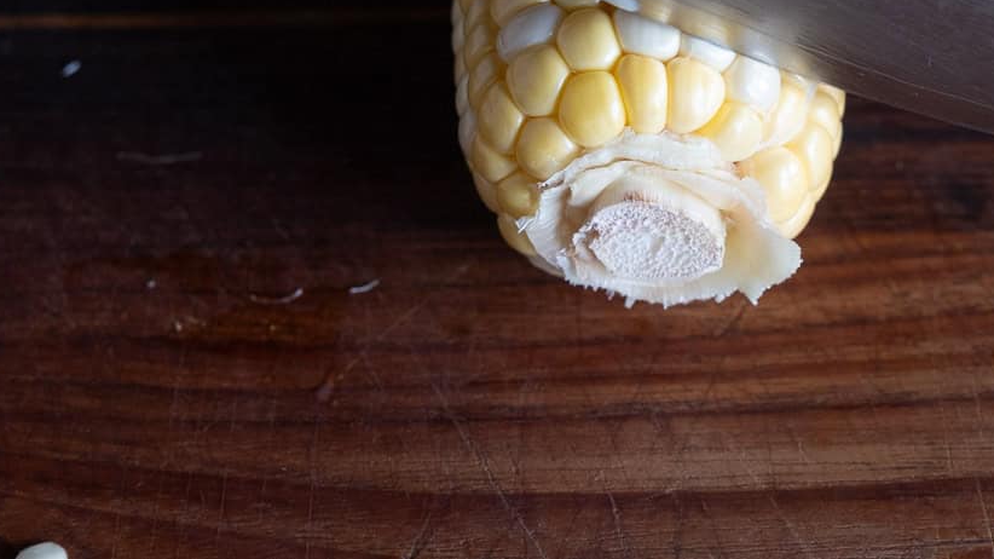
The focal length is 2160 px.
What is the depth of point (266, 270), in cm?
29.5
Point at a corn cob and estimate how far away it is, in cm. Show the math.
Pixel: (633, 140)
Endpoints: (452, 35), (798, 247)
Size in pixels = √((798 − 452)² + (247 − 35)²) = 406 px
True size ≈ 5.2 cm
Depth = focal length × true size / size in pixels = 2160 × 5.2 / 406 = 27.7 cm
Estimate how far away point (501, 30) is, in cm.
28.0
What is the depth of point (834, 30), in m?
0.273
